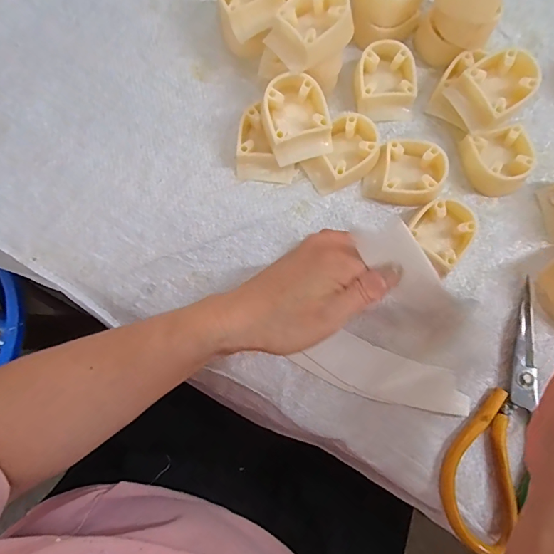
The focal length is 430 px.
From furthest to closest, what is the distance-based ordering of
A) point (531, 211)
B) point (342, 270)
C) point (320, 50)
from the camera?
point (531, 211)
point (320, 50)
point (342, 270)

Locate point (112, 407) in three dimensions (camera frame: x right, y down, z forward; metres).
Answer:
(-0.100, 0.080, 0.261)

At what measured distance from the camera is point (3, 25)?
1.196ft

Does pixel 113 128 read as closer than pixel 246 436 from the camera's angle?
Yes

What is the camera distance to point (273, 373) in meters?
0.319

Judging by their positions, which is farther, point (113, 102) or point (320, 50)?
point (113, 102)

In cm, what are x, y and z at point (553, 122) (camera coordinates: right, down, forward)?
(23.2, -13.0, 36.0)

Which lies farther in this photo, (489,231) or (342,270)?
(489,231)

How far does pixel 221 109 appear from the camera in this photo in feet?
1.170

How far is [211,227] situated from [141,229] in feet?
0.181

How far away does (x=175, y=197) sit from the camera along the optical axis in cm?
34.2

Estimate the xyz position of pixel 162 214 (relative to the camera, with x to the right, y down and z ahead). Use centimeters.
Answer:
(-9.0, -4.9, 33.8)

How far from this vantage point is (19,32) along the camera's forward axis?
1.195 ft

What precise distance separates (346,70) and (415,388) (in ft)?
0.875

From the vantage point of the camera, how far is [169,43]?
0.367 metres

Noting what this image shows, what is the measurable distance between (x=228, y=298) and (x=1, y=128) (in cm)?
24.9

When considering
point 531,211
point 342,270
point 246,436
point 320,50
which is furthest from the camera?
point 246,436

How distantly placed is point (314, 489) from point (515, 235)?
0.927 ft

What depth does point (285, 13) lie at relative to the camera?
1.024 ft

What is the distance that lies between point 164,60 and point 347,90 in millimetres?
158

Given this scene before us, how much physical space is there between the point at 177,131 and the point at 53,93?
108 mm

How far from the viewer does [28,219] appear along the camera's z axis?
1.101 ft

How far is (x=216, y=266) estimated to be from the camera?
0.334m
